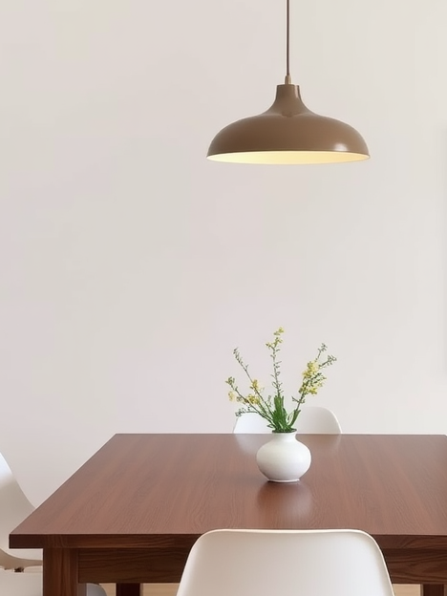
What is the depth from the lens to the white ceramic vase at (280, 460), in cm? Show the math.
Edge pixels: (255, 457), (311, 457)
Real size parallel to the image plane ~ 15.3 cm
Size in pixels = 311 - 255 = 56 px
Focal length ~ 1170 px
Distance from the camera = focal length * real size / size in pixels = 1170 * 15.3 / 56 = 319.7 cm
